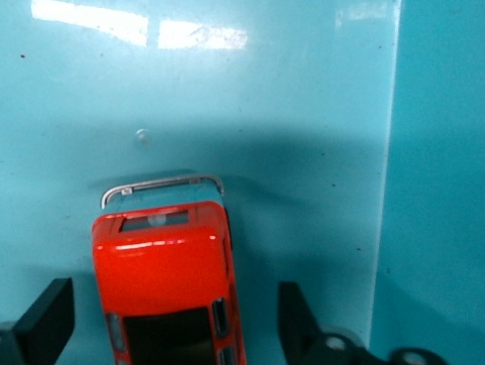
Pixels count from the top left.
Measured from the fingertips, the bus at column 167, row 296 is 3.5 cm away.
